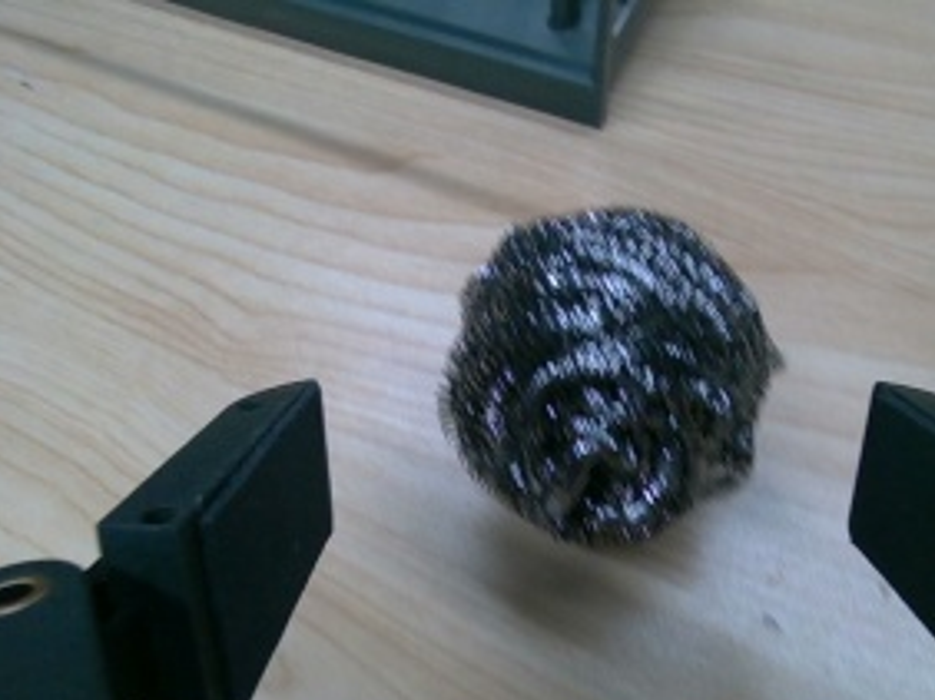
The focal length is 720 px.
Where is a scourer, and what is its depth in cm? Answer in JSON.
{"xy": [601, 376], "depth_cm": 10.5}
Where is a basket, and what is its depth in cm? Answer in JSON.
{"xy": [495, 51], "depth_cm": 20.3}
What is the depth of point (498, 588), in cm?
13.7
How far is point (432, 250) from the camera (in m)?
0.18
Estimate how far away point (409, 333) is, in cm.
16.9
